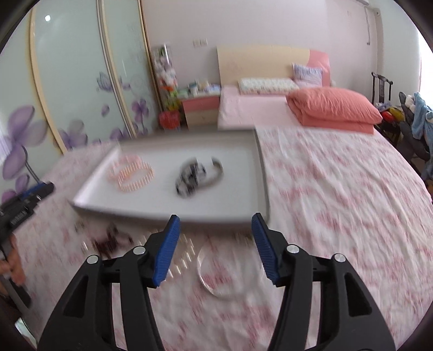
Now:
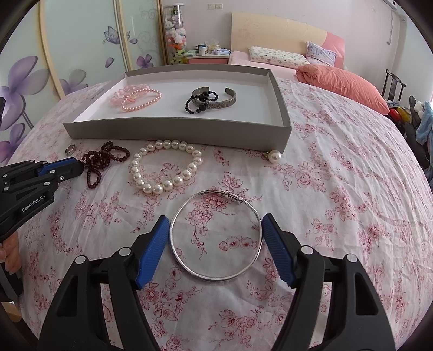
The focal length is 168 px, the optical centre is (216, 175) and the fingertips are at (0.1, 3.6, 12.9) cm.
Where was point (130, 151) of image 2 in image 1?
[132, 238]
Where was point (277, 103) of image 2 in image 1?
[262, 177]
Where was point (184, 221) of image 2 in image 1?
[184, 302]
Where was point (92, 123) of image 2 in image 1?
[94, 209]
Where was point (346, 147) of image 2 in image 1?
[334, 204]
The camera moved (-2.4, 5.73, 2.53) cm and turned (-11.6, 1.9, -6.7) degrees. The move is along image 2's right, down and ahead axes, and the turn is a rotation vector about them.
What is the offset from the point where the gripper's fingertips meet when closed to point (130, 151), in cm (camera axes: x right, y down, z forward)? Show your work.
Match in image 1: (132, 238)
Lens distortion: too large to triangulate
Estimated depth ≈ 17.1 cm
Right of the camera ≈ -9.8 cm
Down from the camera ≈ -2.7 cm
From the fingertips = (right, down, depth) − fingertips = (-9.8, -2.7, 17.1) − (0.1, 3.6, 12.9) = (-9.9, -6.3, 4.2) cm
Would the fingertips close on that exact spot? no
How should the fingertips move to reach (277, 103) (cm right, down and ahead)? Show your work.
Match in image 1: (262, 177)
Lens distortion: too large to triangulate
Estimated depth ≈ 19.6 cm
Right of the camera ≈ 8.2 cm
Down from the camera ≈ -9.5 cm
From the fingertips = (right, down, depth) − fingertips = (8.2, -9.5, 19.6) − (0.1, 3.6, 12.9) = (8.1, -13.1, 6.7) cm
Would the fingertips close on that exact spot? no
